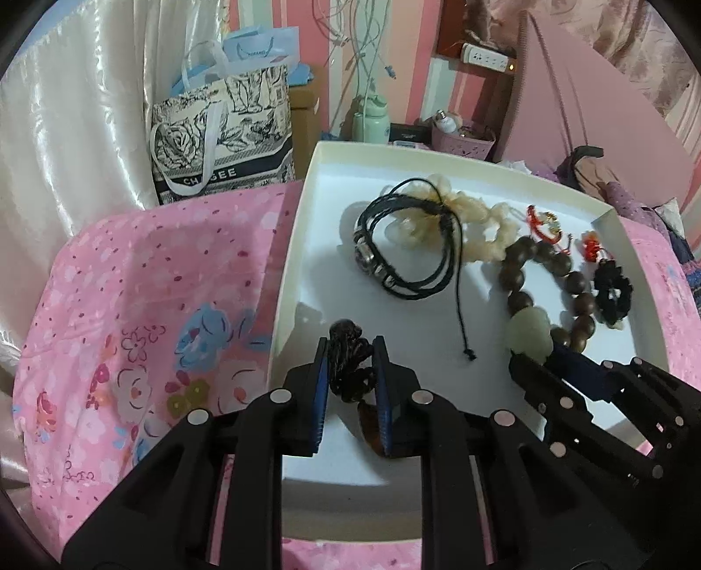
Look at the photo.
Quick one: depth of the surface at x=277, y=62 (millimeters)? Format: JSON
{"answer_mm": 428}
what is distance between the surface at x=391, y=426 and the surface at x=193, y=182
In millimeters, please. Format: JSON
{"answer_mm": 457}
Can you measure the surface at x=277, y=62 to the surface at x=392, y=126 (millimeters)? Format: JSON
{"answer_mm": 430}
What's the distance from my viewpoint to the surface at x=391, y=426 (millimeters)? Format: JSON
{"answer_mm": 68}
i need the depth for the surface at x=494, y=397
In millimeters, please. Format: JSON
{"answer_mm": 130}
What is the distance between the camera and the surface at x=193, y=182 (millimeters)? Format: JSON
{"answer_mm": 375}
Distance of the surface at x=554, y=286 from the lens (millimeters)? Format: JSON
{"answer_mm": 169}
